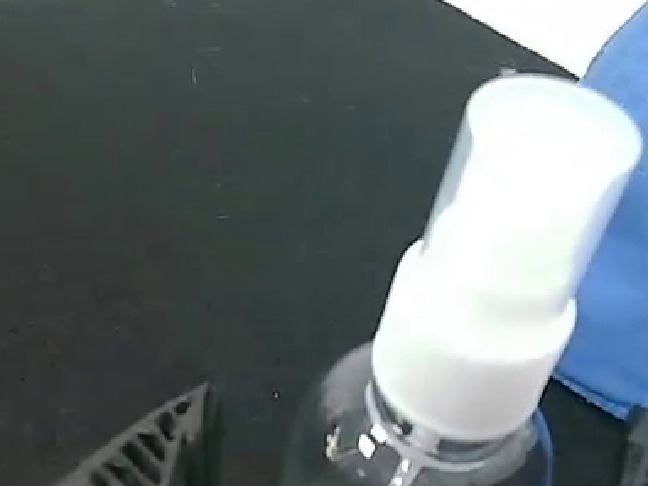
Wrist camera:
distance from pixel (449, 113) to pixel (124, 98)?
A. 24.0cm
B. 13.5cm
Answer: B
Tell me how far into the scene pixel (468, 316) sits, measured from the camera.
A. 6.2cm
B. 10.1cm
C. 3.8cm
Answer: B
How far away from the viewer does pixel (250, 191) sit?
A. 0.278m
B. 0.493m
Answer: A
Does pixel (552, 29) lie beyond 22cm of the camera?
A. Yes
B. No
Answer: A
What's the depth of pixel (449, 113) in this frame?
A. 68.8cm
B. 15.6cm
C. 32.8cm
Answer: C
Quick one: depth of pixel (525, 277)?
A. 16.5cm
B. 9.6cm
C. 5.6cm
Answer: B
